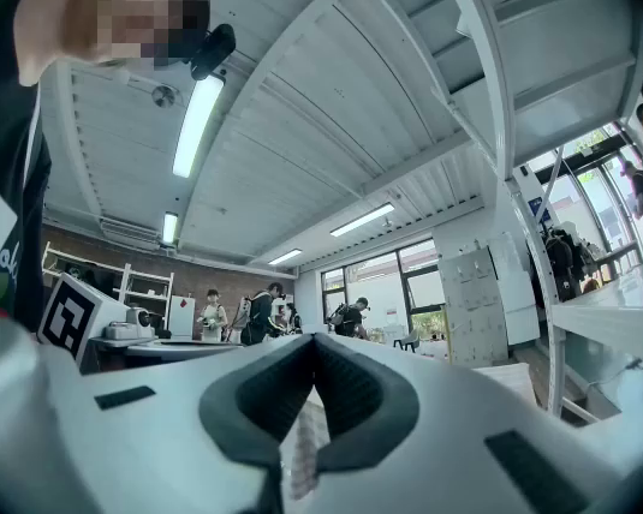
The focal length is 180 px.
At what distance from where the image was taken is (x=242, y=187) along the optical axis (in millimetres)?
2435

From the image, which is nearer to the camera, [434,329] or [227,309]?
[434,329]

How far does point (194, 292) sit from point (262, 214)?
291.1 cm

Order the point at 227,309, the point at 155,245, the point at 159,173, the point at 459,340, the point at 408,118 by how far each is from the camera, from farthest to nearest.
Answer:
the point at 227,309
the point at 155,245
the point at 459,340
the point at 159,173
the point at 408,118

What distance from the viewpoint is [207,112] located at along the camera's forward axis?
1.027 m

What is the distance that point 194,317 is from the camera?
380.5 centimetres

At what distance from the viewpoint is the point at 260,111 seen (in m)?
1.418

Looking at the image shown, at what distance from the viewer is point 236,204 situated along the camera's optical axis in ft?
9.173

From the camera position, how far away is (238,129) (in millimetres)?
1565

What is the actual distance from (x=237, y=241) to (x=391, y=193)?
3492mm

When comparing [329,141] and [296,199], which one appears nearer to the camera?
[329,141]

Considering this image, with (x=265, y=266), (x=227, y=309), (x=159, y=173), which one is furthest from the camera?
(x=265, y=266)

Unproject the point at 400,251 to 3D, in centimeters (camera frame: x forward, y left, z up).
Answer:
(435.6, -198.6, 12.3)

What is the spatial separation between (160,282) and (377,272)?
5.377 meters

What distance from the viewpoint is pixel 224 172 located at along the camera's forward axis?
2.107 m

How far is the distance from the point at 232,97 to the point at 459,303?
411.2 cm

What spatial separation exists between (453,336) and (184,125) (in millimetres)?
4415

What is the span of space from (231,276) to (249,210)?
2.674 metres

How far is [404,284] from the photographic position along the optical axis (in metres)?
4.100

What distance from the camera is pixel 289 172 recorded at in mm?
2266

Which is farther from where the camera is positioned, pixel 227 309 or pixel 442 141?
pixel 227 309

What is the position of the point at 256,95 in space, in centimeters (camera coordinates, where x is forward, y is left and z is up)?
(126.0, 59.2, 149.7)

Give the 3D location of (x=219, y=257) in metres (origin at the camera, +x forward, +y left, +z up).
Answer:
(4.631, 2.840, -0.040)
